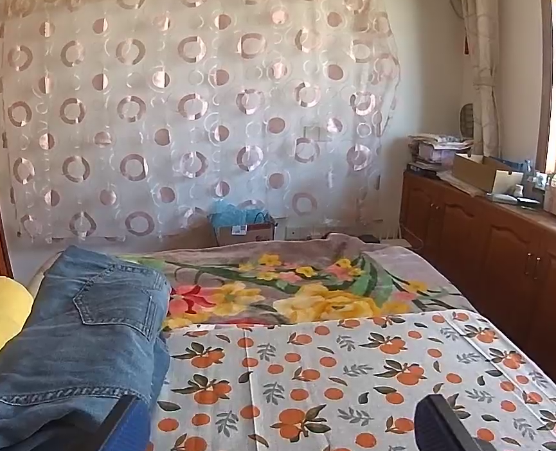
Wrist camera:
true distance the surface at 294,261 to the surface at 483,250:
2.9 feet
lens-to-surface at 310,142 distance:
6.9 feet
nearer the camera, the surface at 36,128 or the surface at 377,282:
the surface at 377,282
